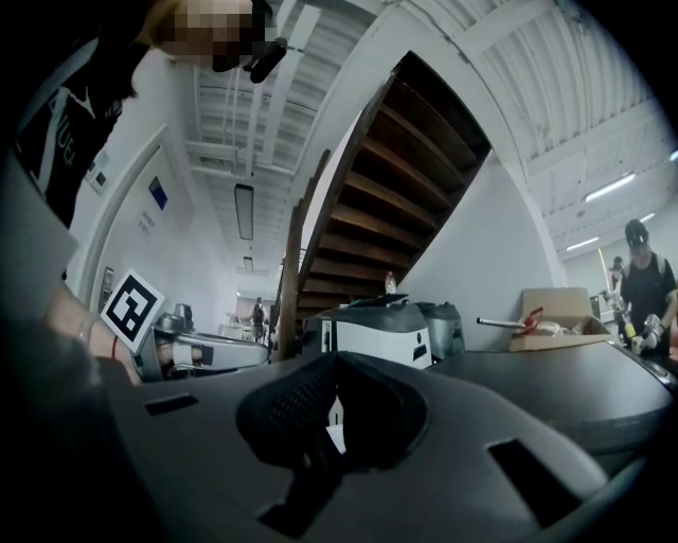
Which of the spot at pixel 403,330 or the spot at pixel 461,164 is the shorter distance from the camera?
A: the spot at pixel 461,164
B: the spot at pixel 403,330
B: the spot at pixel 403,330
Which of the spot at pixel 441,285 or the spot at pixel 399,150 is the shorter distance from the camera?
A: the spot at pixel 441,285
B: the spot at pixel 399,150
B: the spot at pixel 399,150
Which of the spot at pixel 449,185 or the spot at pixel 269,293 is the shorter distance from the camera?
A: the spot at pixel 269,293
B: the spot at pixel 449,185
B: the spot at pixel 449,185
